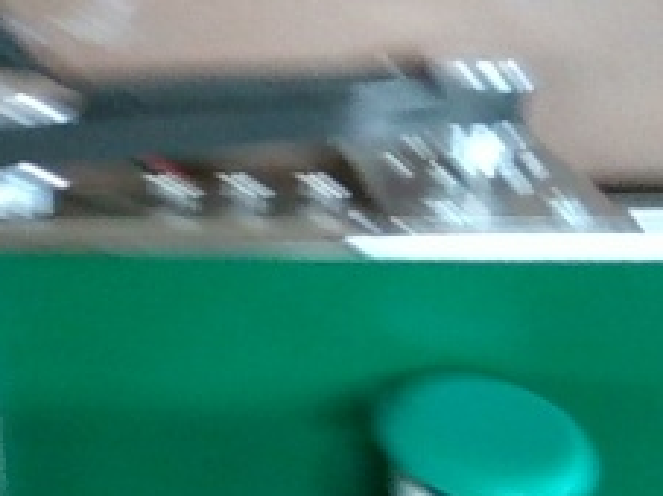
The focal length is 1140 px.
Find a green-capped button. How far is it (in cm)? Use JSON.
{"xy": [495, 447], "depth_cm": 21.8}
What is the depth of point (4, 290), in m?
0.220
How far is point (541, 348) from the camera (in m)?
0.226
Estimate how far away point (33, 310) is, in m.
0.222
